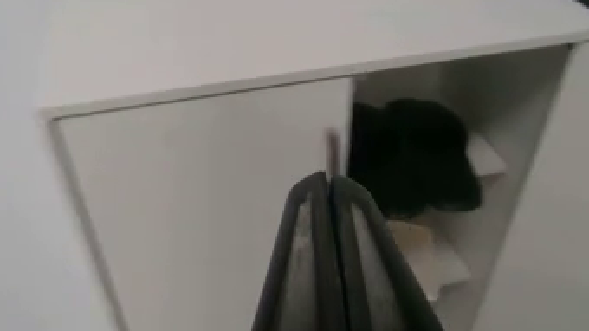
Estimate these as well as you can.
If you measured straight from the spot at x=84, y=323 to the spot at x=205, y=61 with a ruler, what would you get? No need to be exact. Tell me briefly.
It comes to 730 mm.
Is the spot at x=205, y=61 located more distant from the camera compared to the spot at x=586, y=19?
No
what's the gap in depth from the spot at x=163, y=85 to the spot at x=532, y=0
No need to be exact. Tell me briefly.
It's 143 mm farther away.
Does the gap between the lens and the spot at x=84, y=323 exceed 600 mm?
Yes
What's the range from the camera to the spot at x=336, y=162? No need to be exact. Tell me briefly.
The depth is 552 mm.
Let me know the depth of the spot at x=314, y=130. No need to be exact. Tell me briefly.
It's 529 mm away.
